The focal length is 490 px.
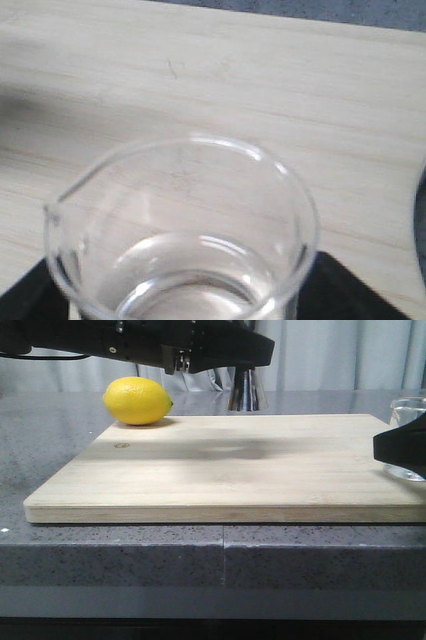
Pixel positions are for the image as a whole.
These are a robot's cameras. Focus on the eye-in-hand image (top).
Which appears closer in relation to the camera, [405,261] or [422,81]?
[405,261]

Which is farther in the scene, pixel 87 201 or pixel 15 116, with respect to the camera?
pixel 15 116

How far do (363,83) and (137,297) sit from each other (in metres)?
0.159

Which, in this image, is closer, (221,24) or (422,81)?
(422,81)

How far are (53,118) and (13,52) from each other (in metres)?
0.074

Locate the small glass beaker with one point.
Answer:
(182,275)

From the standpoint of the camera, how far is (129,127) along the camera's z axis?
0.704 feet

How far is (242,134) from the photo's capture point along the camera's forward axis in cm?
21.0

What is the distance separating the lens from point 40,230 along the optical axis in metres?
0.169

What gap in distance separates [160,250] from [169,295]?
0.015 m

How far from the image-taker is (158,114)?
0.222m

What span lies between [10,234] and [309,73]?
6.21 inches

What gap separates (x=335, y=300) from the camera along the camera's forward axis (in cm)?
9.7

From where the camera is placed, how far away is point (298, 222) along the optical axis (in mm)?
165

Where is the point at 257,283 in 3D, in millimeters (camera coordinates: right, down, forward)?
(13, 35, 141)

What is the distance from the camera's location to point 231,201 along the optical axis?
0.548 feet

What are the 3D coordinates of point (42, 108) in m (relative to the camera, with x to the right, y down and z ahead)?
(-0.080, -0.024, 0.227)

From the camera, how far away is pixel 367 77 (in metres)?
0.243
